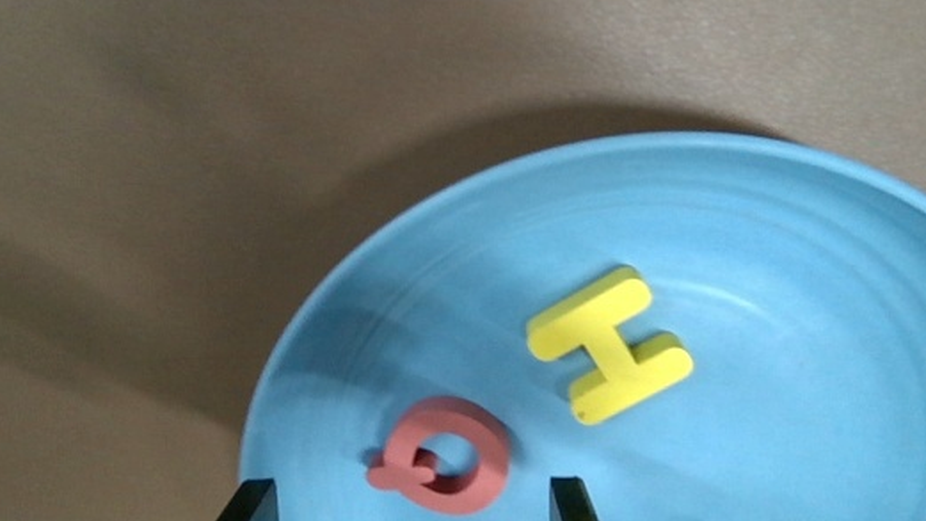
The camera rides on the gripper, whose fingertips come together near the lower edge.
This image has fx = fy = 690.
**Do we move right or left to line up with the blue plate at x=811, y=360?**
right

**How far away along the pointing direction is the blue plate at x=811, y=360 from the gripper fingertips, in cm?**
about 0.6cm

